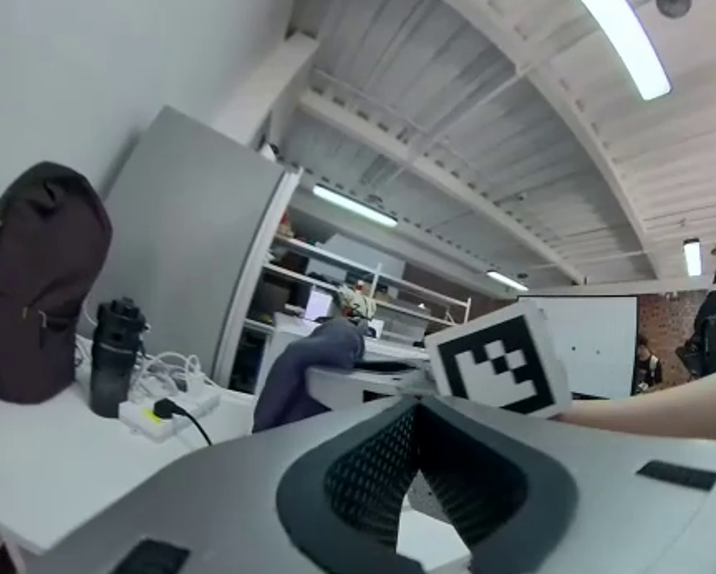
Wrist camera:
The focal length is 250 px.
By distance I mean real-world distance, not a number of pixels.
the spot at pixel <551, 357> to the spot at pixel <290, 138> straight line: 3.50 m
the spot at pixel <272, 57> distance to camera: 1.34 m
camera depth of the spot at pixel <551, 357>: 0.10 m
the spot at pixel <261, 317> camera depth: 3.05 m
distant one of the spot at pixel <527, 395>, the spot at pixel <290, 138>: the spot at pixel <290, 138>
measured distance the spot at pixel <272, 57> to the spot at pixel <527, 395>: 2.15 m
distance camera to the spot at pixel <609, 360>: 1.34 m
